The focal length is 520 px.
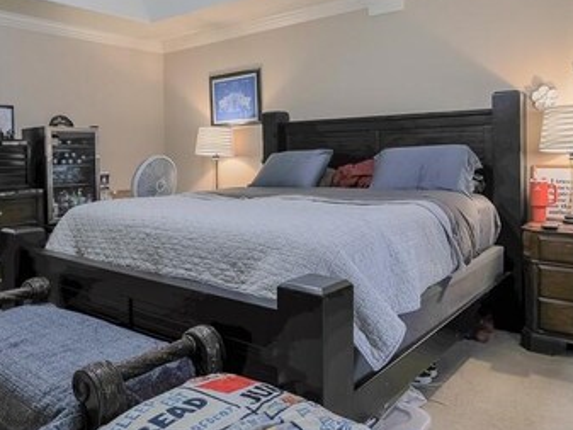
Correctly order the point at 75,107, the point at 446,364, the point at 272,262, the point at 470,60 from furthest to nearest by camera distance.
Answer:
the point at 75,107, the point at 470,60, the point at 446,364, the point at 272,262

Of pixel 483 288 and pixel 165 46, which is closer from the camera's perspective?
pixel 483 288

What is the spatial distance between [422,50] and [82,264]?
2686mm

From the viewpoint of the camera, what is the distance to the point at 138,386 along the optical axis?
5.47 ft

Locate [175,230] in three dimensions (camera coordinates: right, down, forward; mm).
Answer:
(-440, 56, 2093)

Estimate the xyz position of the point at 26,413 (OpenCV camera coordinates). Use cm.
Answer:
(-76, 58, 159)

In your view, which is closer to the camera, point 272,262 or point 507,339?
point 272,262

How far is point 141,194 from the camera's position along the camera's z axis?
12.0 feet

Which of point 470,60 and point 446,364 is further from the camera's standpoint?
point 470,60

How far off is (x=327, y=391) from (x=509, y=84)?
2577 mm

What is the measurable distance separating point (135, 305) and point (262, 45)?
10.2 feet

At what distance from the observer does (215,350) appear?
5.57 ft

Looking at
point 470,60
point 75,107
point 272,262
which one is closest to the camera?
point 272,262

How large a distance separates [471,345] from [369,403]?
4.81ft

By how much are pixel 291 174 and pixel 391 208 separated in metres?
1.48

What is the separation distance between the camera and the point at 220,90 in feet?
16.0

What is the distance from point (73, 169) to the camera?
4.39 m

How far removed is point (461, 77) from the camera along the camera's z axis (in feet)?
11.4

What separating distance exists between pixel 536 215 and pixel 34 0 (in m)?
3.86

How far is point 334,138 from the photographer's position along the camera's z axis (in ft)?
13.2

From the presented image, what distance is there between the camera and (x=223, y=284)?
188 centimetres

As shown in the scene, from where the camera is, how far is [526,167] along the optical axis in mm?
3189

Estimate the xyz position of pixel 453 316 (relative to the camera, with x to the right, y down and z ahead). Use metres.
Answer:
(0.77, 0.46, 2.42)
